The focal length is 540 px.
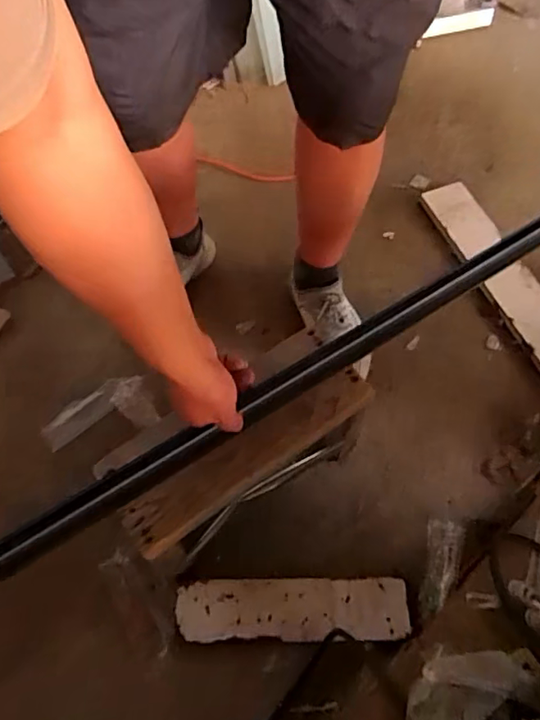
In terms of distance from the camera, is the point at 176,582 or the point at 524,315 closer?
the point at 176,582

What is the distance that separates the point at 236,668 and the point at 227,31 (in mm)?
893

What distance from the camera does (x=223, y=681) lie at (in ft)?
2.579

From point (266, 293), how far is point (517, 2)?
1.238m

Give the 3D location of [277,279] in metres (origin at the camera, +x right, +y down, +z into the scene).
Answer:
(0.015, -0.166, 1.106)

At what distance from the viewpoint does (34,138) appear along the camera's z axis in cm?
31.1

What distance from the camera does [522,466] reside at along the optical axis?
0.926 m

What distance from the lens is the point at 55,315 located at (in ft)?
3.573

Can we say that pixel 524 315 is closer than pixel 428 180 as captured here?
Yes

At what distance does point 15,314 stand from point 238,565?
67.4 centimetres

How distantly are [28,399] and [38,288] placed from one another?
9.87 inches

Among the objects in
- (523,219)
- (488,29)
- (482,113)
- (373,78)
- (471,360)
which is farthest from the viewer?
(488,29)

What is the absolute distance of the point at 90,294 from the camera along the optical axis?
0.394 meters

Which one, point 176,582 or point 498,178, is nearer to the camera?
point 176,582

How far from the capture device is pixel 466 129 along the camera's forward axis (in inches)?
51.84

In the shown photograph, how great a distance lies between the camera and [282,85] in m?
1.383

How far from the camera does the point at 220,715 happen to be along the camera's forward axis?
770 mm

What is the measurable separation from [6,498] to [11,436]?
4.56 inches

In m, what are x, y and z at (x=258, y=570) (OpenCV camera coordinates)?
(-0.019, 0.337, 0.864)

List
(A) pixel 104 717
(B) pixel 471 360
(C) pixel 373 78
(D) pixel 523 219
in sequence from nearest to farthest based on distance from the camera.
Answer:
(C) pixel 373 78, (A) pixel 104 717, (B) pixel 471 360, (D) pixel 523 219

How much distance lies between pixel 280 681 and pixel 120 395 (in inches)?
20.78

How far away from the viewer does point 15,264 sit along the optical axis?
111.4 centimetres

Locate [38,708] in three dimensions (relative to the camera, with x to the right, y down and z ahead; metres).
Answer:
(-0.349, 0.524, 0.811)
